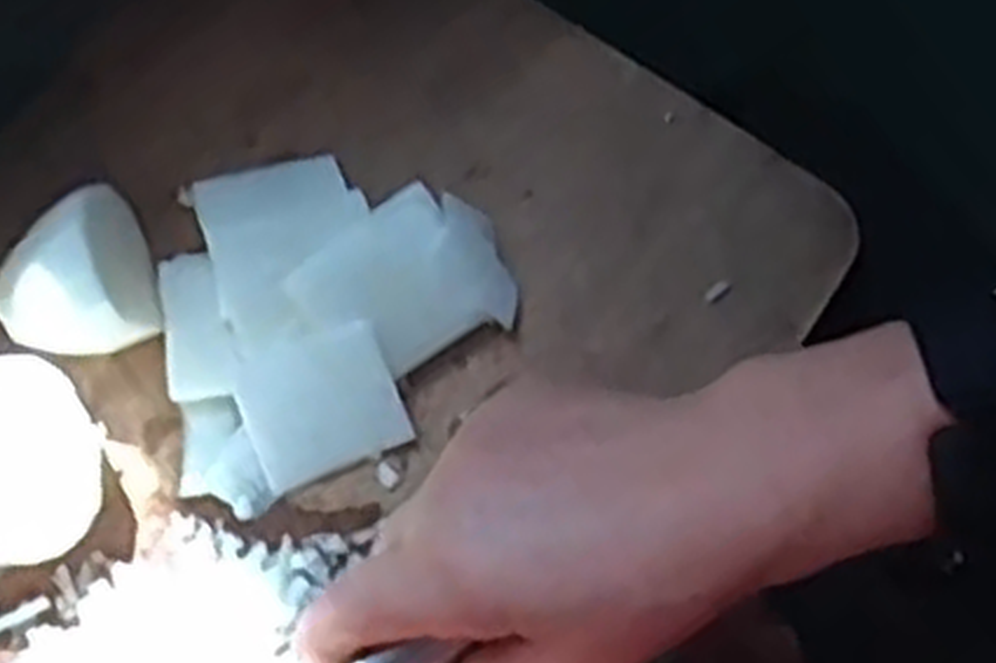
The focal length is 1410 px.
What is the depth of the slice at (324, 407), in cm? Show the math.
Edges: (246, 431), (390, 370)
Actual span ≈ 5.3 cm
Span in pixels = √((390 - 246)² + (431 - 370)²) = 156 px
Depth = focal length × actual span / span in pixels = 1410 × 5.3 / 156 = 47.9 cm
